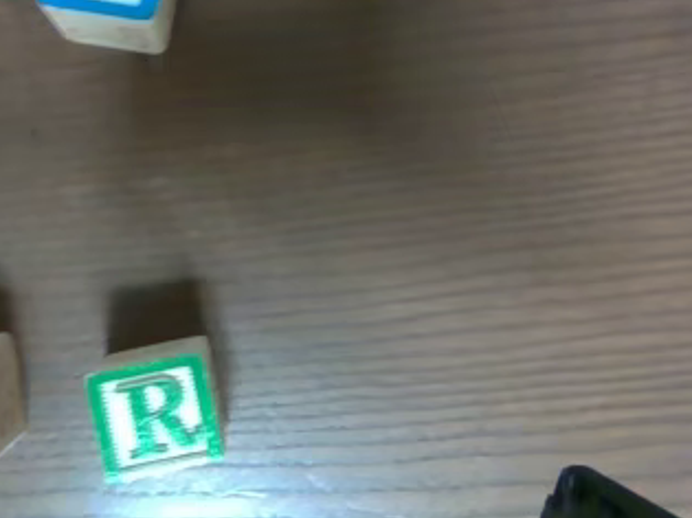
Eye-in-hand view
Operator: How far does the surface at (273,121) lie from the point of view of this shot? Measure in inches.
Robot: ~8.0 inches.
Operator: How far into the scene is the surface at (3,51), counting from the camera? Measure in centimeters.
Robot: ~18.9 centimeters.
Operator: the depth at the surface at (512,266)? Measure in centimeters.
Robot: ~21.4 centimeters.
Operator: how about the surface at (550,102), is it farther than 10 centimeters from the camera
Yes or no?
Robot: Yes.
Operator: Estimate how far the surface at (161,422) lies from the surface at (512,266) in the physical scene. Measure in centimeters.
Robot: ~10.8 centimeters.
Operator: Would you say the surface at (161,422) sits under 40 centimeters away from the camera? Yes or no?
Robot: Yes.
